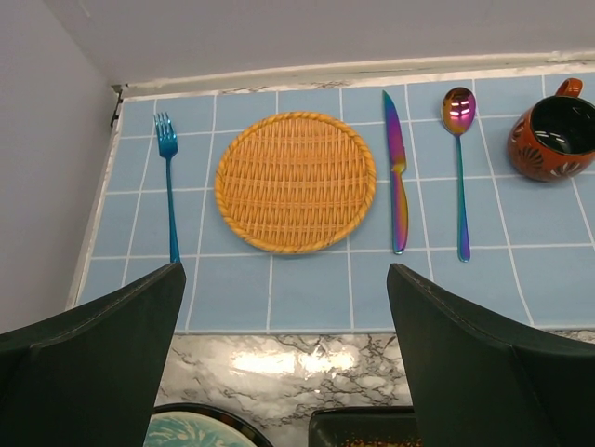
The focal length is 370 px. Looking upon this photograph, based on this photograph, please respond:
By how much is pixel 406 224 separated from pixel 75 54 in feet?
1.505

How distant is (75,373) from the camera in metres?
0.080

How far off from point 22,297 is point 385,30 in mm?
506

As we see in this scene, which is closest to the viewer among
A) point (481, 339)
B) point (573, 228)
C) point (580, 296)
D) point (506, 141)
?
point (481, 339)

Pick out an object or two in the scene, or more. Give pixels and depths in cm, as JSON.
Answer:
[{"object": "woven disc", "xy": [295, 182], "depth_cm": 41.3}, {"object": "blue mat", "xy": [521, 280], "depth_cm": 35.4}]

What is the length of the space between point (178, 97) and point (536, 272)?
476 millimetres

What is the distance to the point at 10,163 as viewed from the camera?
0.359m

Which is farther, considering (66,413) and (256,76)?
(256,76)

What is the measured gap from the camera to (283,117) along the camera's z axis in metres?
0.436

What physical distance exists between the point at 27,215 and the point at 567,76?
0.641 m

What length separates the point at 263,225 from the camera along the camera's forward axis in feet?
1.275

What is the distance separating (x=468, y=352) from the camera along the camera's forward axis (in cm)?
8.0

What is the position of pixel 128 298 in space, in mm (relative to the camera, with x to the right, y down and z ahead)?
(-50, 21, 106)

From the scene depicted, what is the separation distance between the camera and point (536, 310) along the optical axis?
340 millimetres

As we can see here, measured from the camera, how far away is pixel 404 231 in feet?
1.257

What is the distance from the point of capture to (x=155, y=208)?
0.429 metres

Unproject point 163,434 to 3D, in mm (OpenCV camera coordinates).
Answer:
(-116, 175, 306)

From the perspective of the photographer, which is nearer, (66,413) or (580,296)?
(66,413)
